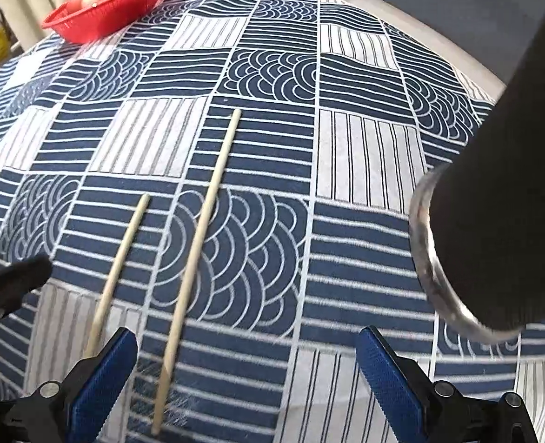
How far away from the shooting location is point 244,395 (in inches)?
4.33

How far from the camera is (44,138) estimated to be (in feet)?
0.598

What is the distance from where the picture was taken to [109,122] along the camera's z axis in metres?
0.184

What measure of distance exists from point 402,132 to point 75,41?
1.261ft

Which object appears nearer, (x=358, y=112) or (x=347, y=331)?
(x=347, y=331)

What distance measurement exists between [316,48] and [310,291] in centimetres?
21.2

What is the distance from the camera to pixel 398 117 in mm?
185

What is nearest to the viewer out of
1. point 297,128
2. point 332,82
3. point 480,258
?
point 480,258

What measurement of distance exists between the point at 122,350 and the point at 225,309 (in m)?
0.052

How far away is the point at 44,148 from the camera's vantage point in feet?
0.580

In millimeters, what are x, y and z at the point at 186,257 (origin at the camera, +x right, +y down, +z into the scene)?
(-43, 18, 138)

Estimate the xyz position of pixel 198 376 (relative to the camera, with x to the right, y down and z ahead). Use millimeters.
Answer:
(-33, 70, 113)

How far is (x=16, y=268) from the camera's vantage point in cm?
8.4

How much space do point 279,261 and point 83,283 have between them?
4.27 inches

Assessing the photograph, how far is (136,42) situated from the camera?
239mm

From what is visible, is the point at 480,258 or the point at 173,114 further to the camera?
the point at 173,114

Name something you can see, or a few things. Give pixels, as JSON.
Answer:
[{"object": "black utensil holder", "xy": [531, 174]}, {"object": "red basket", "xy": [103, 7]}]

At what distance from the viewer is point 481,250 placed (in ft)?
0.322
